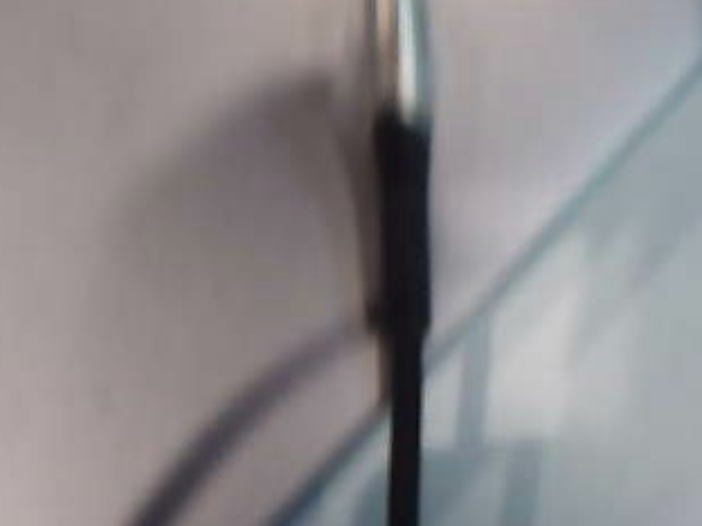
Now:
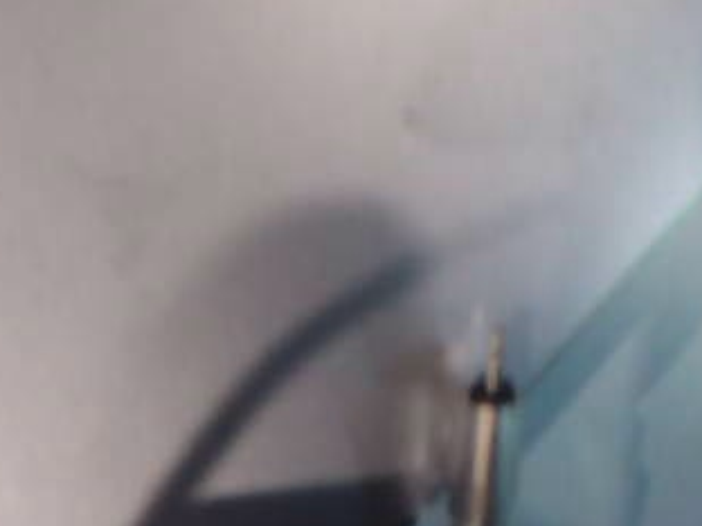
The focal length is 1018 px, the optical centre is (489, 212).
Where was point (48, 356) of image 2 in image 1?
[34, 217]
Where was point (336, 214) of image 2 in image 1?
[324, 86]
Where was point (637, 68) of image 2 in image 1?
out of view
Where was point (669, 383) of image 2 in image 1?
[663, 276]
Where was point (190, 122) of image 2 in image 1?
out of view
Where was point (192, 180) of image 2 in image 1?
[179, 50]
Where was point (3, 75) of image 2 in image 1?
out of view
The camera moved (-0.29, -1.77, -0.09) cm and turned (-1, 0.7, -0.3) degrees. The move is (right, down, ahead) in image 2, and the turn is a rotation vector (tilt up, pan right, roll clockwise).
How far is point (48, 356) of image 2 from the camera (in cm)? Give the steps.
Match in image 1: (34, 217)
Lens distortion: small
Without the rotation = (34, 217) rotated by (1, -0.7, 0.3) degrees = (19, 197)
Disparity in y = 197 - 356 = -159 px
Pixels from centre = 197 - 212 = -15 px
Depth = (focal length × move down - pixels from centre × move ahead) / disparity = (1018 × (-1.77) - (-15) × (-0.09)) / (-159) = (-1801.86 - 1.35) / (-159) = -1803.21 / (-159) = 11.3 cm
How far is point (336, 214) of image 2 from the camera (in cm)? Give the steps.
Match in image 1: (324, 86)
Lens distortion: small
Without the rotation = (324, 86) rotated by (1, -0.7, 0.3) degrees = (312, 67)
Disparity in y = 67 - 214 = -147 px
Pixels from centre = 67 - 212 = -145 px
Depth = (focal length × move down - pixels from centre × move ahead) / disparity = (1018 × (-1.77) - (-145) × (-0.09)) / (-147) = (-1801.86 - 13.05) / (-147) = -1814.91 / (-147) = 12.3 cm
